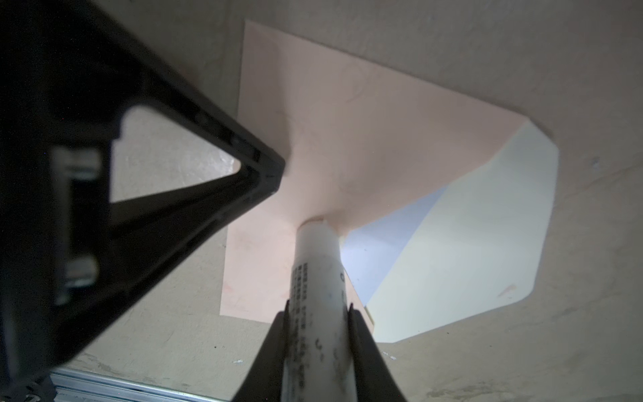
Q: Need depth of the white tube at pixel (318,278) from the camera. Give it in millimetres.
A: 89 millimetres
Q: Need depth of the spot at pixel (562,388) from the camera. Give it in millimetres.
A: 195 millimetres
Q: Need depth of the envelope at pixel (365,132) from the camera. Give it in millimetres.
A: 93 millimetres
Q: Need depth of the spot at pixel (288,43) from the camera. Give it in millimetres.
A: 79 millimetres
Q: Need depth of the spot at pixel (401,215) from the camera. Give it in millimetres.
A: 112 millimetres
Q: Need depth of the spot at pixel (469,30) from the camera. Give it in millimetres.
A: 75 millimetres
